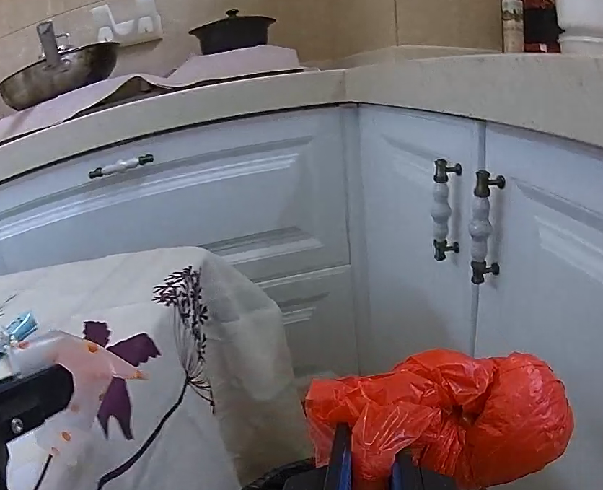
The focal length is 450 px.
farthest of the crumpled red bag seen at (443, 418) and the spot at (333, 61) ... The spot at (333, 61).
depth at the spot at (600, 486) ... 0.275 m.
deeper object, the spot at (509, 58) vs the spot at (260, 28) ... The spot at (260, 28).
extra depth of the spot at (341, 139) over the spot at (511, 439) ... 0.685 m.
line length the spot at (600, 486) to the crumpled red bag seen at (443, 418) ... 0.310 m.
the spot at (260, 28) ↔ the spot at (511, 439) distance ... 1.019 m.
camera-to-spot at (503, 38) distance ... 0.756 m.
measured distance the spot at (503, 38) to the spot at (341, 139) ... 0.389 m.
